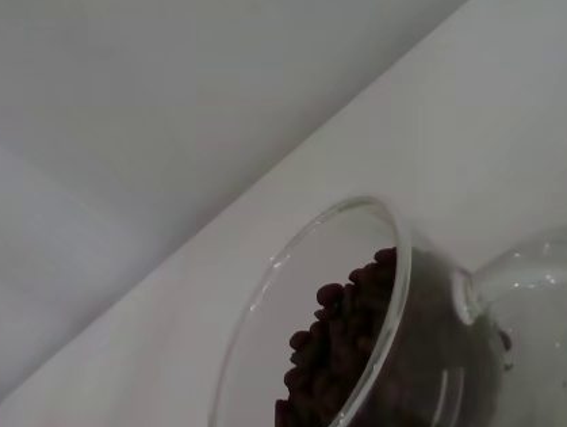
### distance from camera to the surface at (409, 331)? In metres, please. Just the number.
0.179

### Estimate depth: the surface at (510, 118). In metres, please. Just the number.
0.315

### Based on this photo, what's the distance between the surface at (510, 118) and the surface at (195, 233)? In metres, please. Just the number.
0.339

